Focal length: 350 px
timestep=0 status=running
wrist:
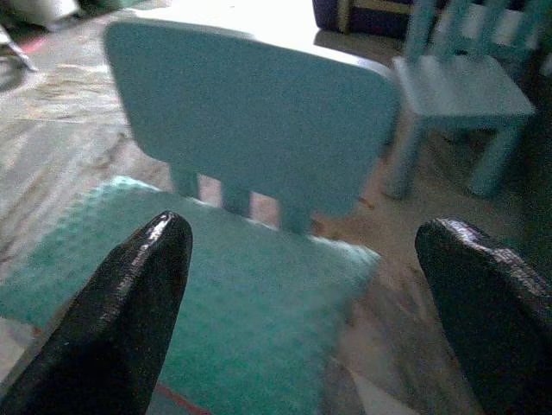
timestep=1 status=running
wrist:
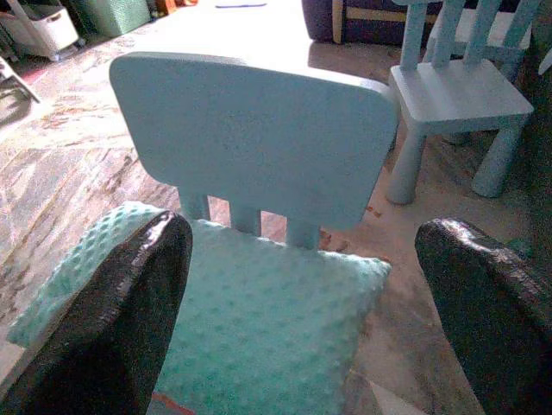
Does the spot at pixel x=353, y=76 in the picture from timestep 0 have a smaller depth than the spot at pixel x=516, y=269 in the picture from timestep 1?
Nope
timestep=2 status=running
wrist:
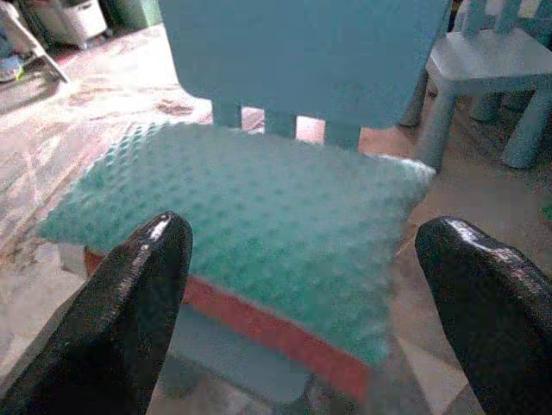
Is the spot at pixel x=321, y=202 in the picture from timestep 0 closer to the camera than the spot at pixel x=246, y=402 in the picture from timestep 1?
Nope
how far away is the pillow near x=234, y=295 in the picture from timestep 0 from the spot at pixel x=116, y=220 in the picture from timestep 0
About 20.2 cm
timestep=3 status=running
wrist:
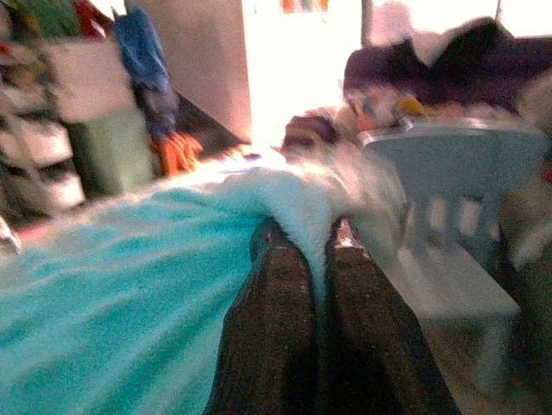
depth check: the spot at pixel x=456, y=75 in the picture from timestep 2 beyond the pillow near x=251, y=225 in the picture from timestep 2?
Yep
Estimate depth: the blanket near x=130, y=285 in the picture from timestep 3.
About 10.3 cm
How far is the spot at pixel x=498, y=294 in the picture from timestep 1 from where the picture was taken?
About 6.9 cm
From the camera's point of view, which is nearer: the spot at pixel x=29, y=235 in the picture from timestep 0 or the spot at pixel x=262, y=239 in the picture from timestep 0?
The spot at pixel x=262, y=239 in the picture from timestep 0
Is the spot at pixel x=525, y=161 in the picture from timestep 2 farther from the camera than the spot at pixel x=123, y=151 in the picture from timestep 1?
Nope
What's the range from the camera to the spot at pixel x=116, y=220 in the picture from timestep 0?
About 46.7 cm
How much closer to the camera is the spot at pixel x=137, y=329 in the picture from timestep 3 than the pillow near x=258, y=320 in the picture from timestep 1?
29.0 cm
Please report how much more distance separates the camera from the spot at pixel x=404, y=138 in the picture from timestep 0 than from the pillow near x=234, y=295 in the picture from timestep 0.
About 58.2 cm
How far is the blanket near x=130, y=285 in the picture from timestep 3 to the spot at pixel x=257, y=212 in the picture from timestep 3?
About 4.3 cm
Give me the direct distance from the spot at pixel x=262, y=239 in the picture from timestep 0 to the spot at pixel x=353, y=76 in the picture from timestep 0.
About 21.6 cm
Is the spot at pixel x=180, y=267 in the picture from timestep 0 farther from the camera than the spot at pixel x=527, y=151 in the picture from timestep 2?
Nope
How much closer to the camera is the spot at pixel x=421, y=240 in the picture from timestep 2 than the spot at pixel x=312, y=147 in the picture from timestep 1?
29.4 cm
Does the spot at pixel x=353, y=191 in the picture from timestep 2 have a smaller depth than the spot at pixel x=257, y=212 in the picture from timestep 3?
Nope
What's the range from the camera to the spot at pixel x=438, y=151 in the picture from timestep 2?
About 102.8 cm
